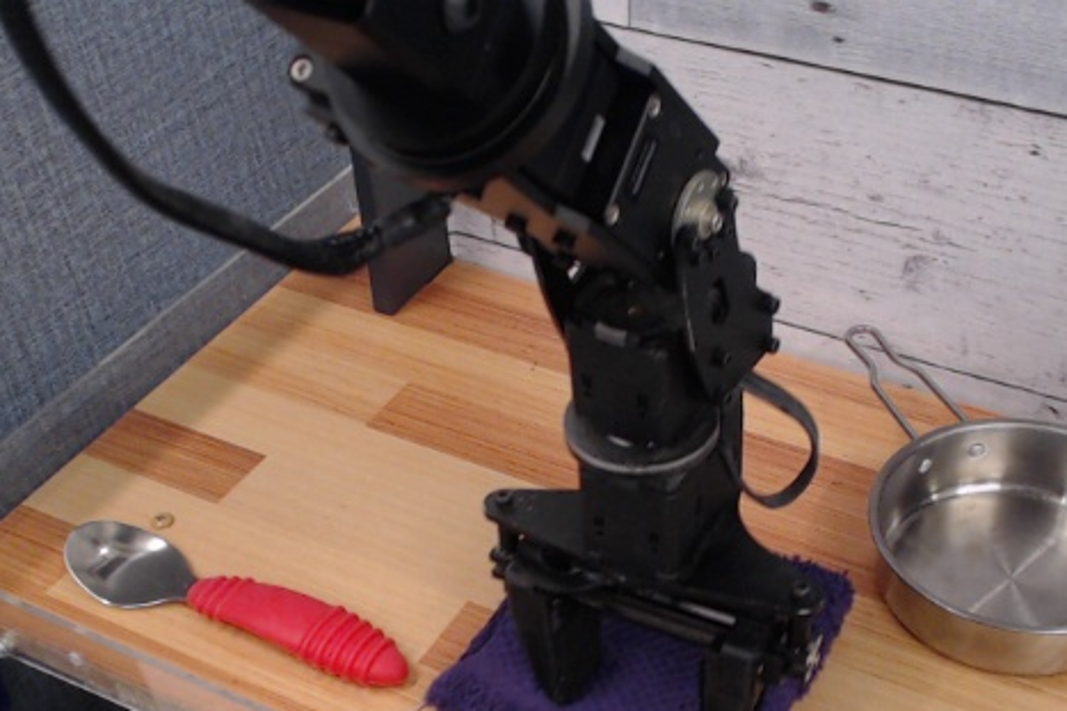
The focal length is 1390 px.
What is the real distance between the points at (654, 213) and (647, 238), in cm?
0.5
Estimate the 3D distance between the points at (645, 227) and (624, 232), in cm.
0.7
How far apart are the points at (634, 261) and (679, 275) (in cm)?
2.1
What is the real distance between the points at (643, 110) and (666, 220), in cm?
2.5
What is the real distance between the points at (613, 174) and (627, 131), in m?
0.009
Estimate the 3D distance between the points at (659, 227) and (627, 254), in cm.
1.1
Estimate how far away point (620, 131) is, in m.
0.27
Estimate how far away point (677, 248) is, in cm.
29.4
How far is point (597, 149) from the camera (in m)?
0.27
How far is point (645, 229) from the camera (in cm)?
28.0
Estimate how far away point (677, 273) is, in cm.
30.0
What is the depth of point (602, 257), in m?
0.29
